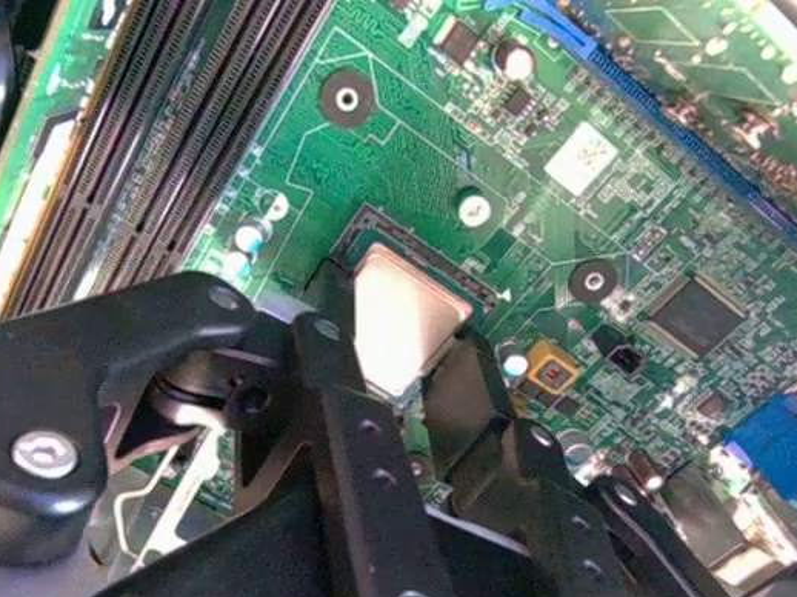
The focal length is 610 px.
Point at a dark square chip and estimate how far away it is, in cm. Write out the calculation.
Position in the image: (697, 319)
Edge pixels: (675, 344), (716, 292)
Apparent size = sqrt((716 - 675)^2 + (344 - 292)^2) = 66 px
True size: about 1.6 cm
Depth = focal length * true size / apparent size = 610 * 1.6 / 66 = 14.8 cm
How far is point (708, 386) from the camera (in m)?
0.171
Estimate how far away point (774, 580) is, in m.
0.134
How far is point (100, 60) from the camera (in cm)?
11.9
